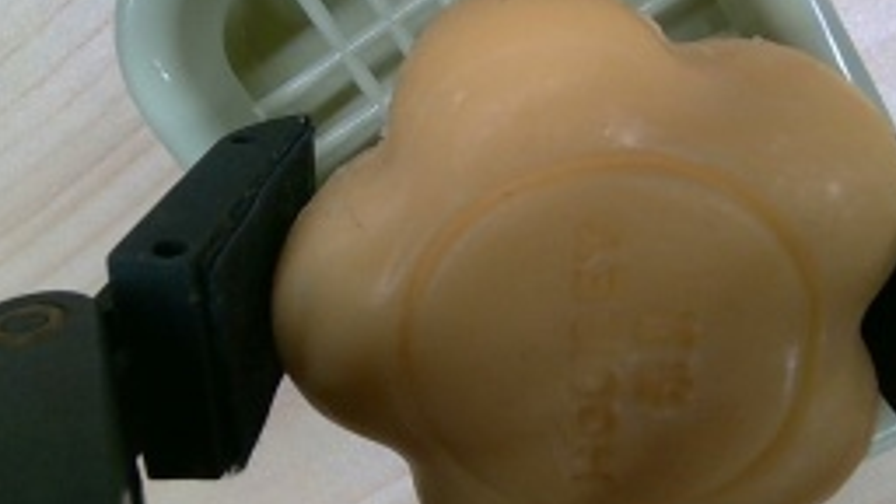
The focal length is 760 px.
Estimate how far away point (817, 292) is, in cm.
7.4
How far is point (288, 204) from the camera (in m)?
0.092
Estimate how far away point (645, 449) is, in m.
0.075
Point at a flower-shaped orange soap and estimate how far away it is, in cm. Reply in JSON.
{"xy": [586, 267], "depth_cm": 7.0}
